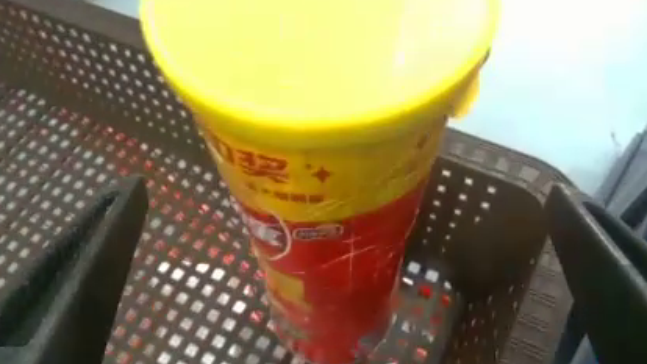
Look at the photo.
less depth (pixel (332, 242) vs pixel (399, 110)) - pixel (399, 110)
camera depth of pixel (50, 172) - 14.0 inches
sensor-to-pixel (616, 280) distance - 3.9 inches
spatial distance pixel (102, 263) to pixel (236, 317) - 8.2 inches
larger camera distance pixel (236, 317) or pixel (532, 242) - pixel (236, 317)
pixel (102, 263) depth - 3.9 inches
